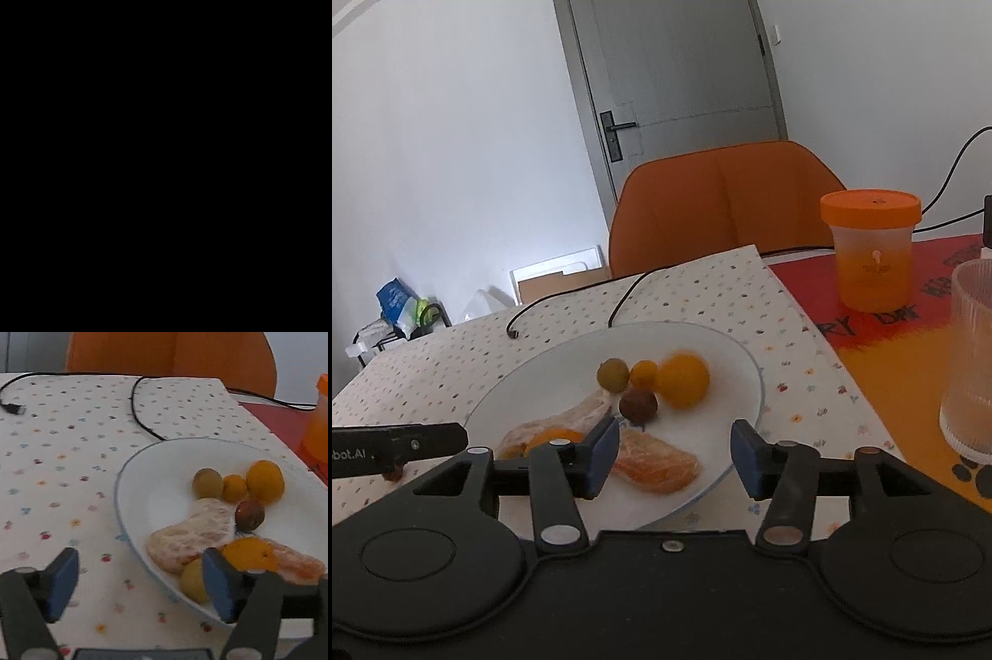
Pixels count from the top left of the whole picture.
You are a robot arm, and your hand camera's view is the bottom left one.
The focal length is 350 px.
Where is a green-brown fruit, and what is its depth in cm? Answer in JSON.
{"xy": [208, 483], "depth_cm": 28.8}
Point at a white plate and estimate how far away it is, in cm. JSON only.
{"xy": [160, 483], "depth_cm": 28.0}
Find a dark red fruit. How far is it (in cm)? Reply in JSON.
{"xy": [250, 514], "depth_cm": 26.4}
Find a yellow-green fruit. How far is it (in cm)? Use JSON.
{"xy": [193, 582], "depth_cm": 19.7}
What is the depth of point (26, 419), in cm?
35.6
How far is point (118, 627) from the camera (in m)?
0.190
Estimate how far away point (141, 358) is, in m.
0.677
